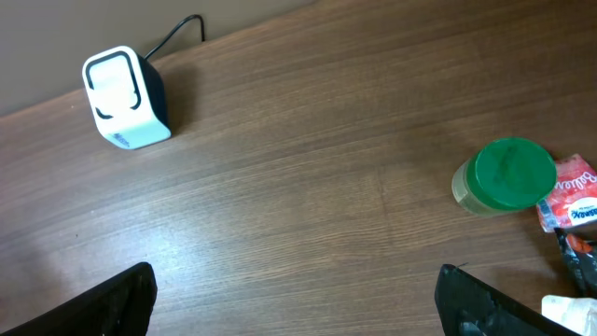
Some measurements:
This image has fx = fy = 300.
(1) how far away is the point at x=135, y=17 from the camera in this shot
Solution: 44.2 centimetres
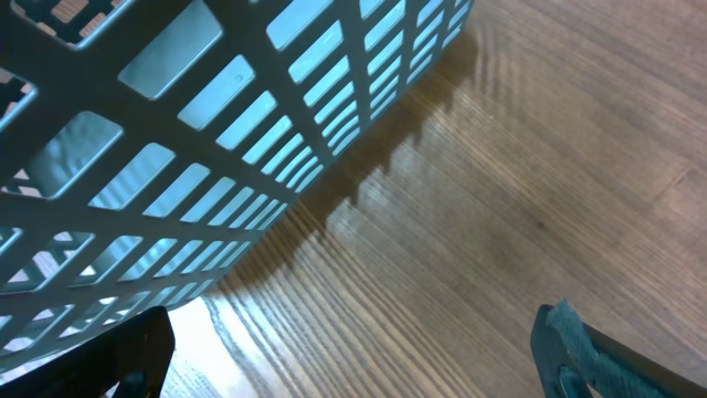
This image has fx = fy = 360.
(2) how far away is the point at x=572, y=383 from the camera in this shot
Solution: 8.1 centimetres
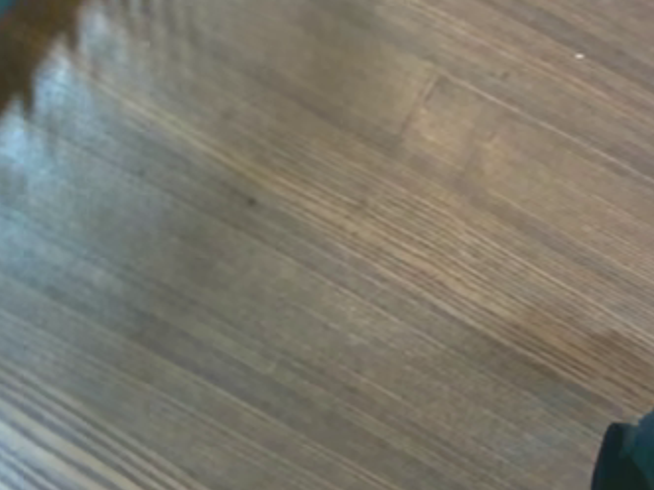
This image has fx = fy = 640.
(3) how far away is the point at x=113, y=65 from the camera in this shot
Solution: 29.6 centimetres
